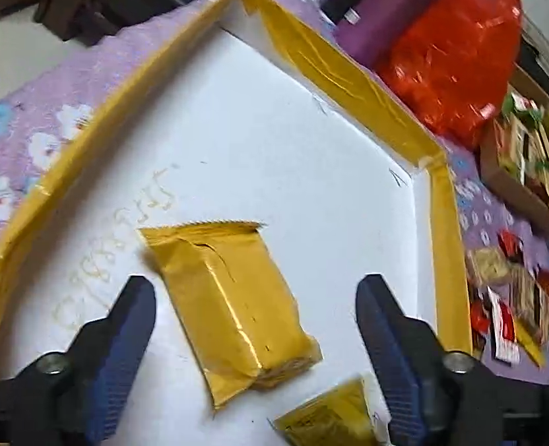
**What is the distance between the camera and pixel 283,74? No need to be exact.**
approximately 31 centimeters

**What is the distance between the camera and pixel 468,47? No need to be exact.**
approximately 41 centimeters

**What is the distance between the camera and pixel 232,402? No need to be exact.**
approximately 16 centimeters

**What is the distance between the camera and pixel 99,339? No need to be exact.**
approximately 9 centimeters

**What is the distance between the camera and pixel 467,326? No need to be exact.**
approximately 23 centimeters

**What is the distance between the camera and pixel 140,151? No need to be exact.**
approximately 19 centimeters

